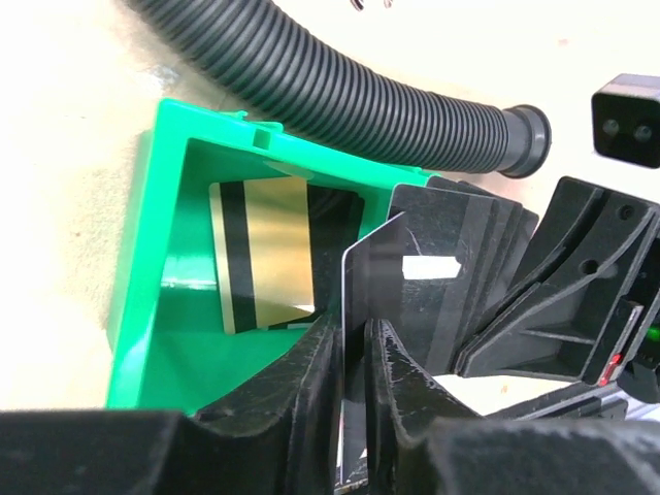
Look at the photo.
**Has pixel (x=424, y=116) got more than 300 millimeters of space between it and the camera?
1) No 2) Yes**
1)

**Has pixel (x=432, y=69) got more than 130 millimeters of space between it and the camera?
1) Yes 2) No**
1)

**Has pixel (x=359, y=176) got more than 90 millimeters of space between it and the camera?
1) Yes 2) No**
1)

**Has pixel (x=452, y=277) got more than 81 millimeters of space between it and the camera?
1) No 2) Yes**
2)

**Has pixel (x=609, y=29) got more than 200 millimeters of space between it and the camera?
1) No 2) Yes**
2)

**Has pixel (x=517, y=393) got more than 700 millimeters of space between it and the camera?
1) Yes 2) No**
2)

